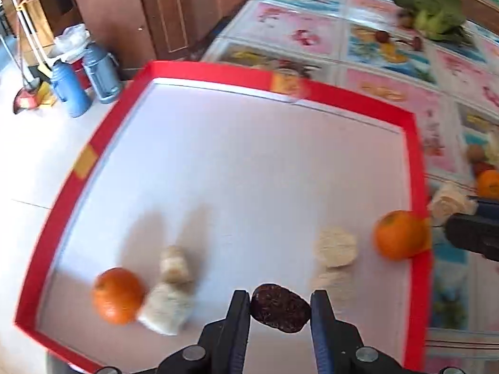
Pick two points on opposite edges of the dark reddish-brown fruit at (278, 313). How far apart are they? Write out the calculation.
True span ≈ 1.8 cm
Opposite edges: (272, 328), (288, 289)
Span in pixels = √((288 - 272)² + (328 - 289)²) = 42 px
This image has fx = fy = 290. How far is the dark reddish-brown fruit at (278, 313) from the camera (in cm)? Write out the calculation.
Depth = focal length × true span / span in pixels = 290 × 1.8 / 42 = 12.4 cm
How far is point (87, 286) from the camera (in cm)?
16.7
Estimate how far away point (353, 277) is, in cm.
18.8
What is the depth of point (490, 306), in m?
0.185
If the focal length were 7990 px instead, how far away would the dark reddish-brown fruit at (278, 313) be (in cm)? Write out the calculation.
Depth = focal length × true span / span in pixels = 7990 × 1.8 / 42 = 342.4 cm
